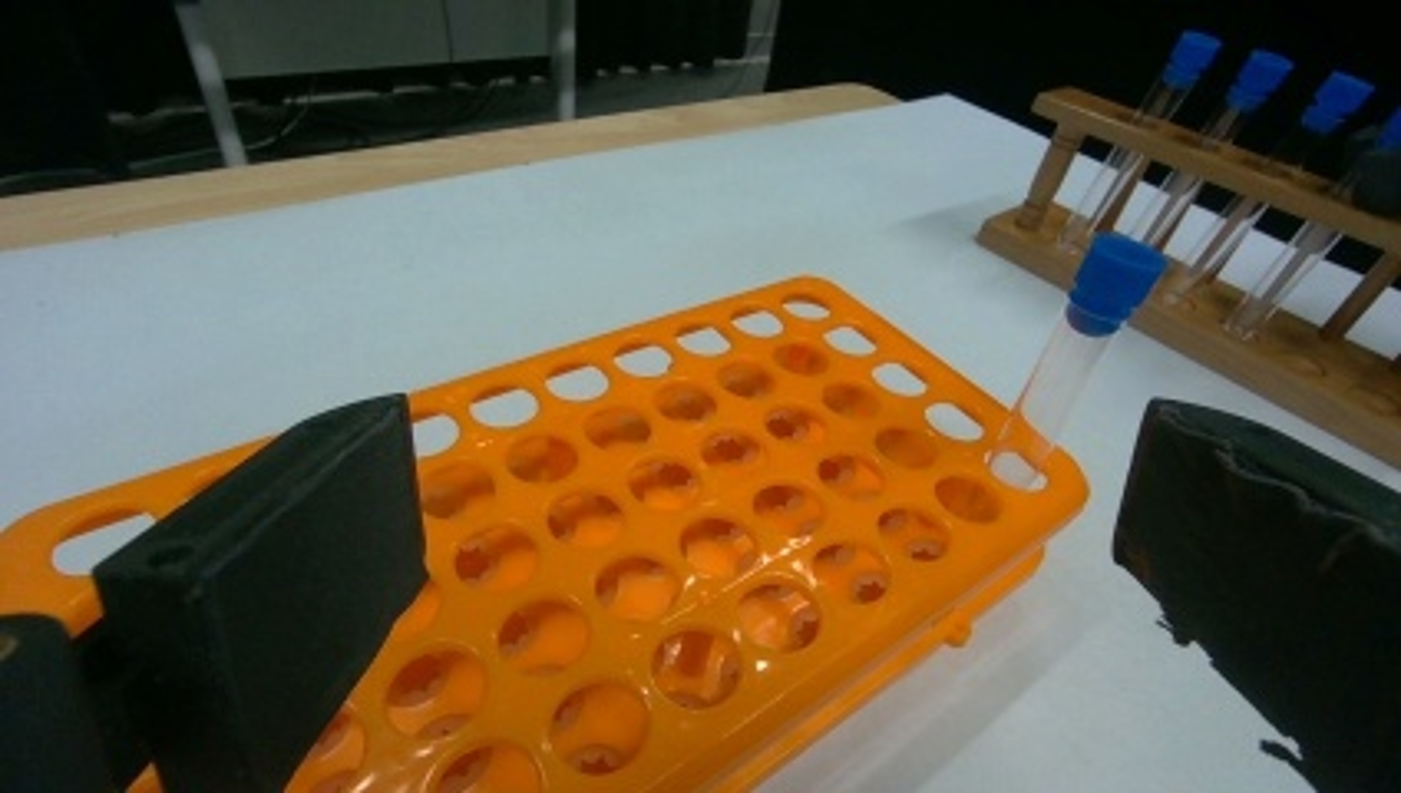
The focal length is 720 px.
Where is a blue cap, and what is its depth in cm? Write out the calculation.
Position in the image: (1121, 269)
Edge pixels: (1088, 335), (1134, 243)
Size in the image = √((1134 − 1088)² + (335 − 243)²) = 103 px
Actual size ≈ 2.2 cm
Distance = focal length × actual size ÷ size in the image = 720 × 2.2 ÷ 103 = 15.4 cm
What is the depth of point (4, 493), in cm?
21.1
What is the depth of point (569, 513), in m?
0.175
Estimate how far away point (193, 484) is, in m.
0.163
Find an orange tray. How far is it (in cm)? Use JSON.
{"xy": [728, 527], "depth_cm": 17.8}
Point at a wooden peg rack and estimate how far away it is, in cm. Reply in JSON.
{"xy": [1310, 371], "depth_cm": 32.7}
